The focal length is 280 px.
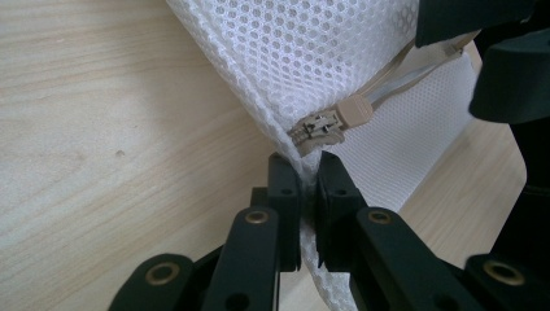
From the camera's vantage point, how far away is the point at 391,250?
58 millimetres

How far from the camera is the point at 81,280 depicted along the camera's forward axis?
0.115 m

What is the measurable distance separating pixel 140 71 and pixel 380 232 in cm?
12.9

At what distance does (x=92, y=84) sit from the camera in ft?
0.413

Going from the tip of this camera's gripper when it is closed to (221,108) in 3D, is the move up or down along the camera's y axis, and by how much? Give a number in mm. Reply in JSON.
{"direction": "up", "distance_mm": 34}

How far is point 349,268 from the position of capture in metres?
0.080

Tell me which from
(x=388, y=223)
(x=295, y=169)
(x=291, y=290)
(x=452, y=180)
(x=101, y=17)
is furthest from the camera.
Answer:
(x=452, y=180)

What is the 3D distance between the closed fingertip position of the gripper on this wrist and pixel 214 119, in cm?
6.3

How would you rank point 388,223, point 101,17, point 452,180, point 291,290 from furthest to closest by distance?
point 452,180 > point 291,290 > point 101,17 > point 388,223

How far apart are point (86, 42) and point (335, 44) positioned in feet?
0.403

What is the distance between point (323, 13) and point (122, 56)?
10.3cm

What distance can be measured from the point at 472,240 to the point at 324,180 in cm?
26.9

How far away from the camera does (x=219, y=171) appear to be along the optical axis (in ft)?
0.491

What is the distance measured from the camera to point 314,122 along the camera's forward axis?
0.308ft

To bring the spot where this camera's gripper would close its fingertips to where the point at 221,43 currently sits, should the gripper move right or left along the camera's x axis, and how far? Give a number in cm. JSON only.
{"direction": "left", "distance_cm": 2.8}

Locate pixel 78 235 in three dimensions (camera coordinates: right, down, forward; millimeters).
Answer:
(-82, 33, 117)

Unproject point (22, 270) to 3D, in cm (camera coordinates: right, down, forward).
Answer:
(-9.8, 4.4, 10.8)

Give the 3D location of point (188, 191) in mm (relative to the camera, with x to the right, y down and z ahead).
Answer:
(-43, 18, 140)

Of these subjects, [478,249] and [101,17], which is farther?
[478,249]

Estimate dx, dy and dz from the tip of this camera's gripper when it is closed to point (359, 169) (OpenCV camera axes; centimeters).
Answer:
(4.7, 0.2, 7.5)

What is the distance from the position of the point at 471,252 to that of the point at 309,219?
10.05 inches

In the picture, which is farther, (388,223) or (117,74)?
(117,74)

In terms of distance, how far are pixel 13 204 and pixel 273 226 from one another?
0.362 feet

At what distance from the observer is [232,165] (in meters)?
0.154

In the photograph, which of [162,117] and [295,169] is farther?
[162,117]

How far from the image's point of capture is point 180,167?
0.140 metres

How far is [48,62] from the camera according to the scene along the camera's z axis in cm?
11.9
